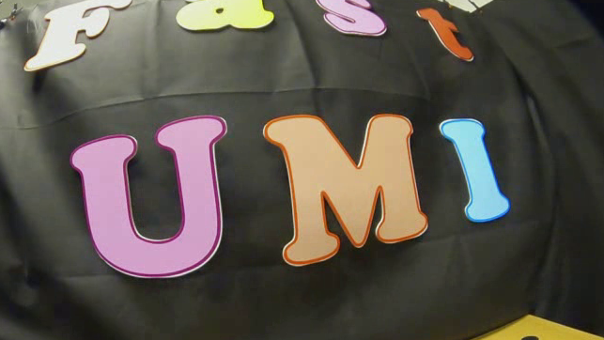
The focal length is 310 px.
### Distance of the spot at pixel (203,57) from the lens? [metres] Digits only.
0.620

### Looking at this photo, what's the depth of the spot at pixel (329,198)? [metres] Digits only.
0.550

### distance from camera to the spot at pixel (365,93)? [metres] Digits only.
0.674

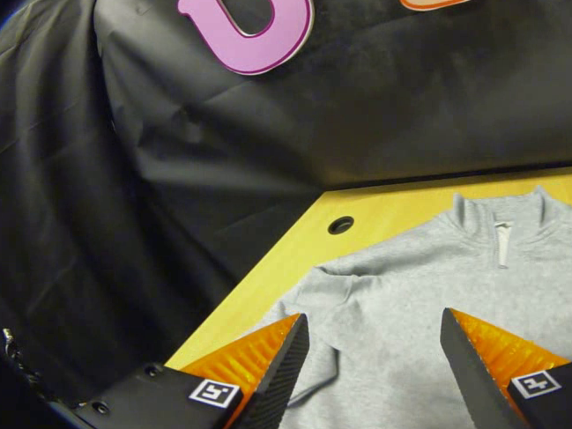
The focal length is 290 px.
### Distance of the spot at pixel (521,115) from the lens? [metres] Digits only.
0.282

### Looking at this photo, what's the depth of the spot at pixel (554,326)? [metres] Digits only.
0.136

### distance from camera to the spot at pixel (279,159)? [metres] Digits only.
0.620

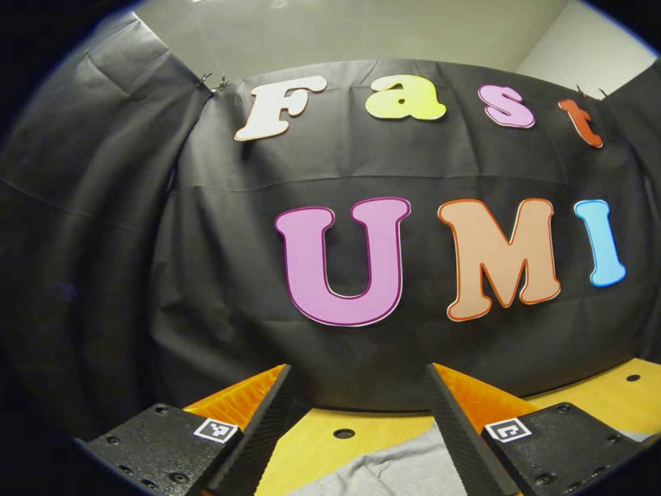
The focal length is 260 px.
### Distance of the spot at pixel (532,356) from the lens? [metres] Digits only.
0.441

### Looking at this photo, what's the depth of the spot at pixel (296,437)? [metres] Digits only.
0.449

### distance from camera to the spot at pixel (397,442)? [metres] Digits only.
0.398

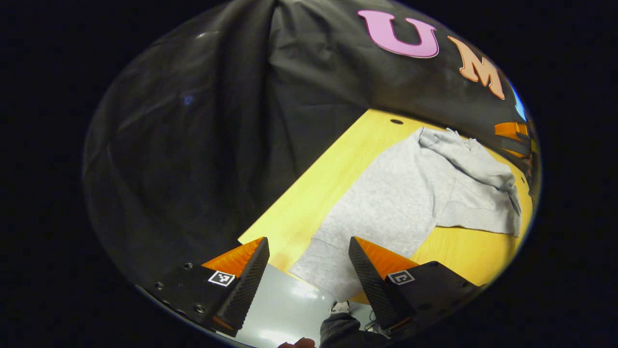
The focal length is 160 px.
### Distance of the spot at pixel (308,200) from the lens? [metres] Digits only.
0.231

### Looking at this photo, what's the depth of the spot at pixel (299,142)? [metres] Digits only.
0.686

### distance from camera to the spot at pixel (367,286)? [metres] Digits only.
0.075

